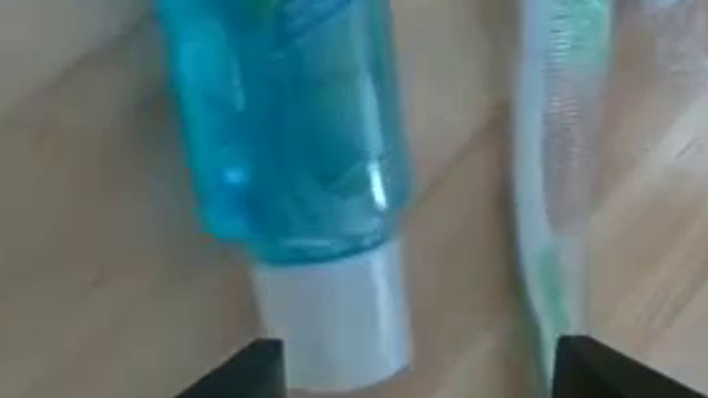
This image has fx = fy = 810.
Query: distance from camera to the spot at column 554, row 271?
A. 78 millimetres
B. 168 millimetres
C. 777 millimetres
D. 362 millimetres
Result: B
Query: distance from camera to the spot at column 564, row 38?
A. 342 millimetres
B. 162 millimetres
C. 725 millimetres
Result: B
Query: distance from camera to the spot at column 33, row 361?
A. 111 millimetres
B. 71 millimetres
Result: A
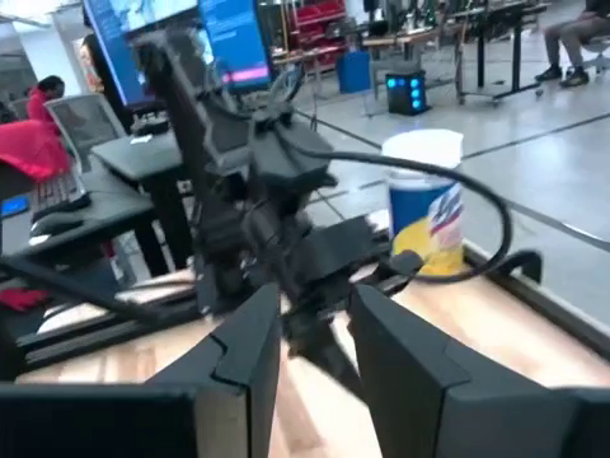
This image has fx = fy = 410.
Query: distance from camera to the spot at column 40, row 350?
A. 376 millimetres
B. 630 millimetres
Result: B
Query: distance from camera to the spot at column 381, row 74?
A. 6005 millimetres
B. 10446 millimetres
Result: A
Query: distance from camera to the spot at column 334, row 351?
A. 585 millimetres
B. 324 millimetres
Result: B
